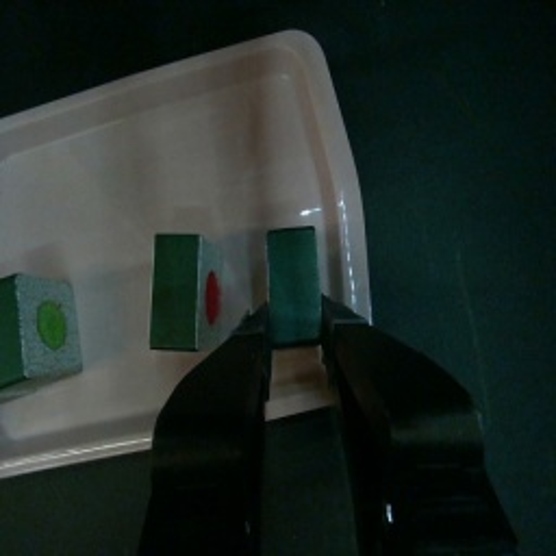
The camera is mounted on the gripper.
[INFO] point <426, 90> depth from viewpoint: 7.4 inches
[INFO] camera range to the long pale-pink plate at <131, 131>: 8.1 inches
[INFO] point <48, 450> depth value: 6.9 inches
[INFO] the long pale-pink plate at <131, 131> → point <326, 94> length: 4.6 inches
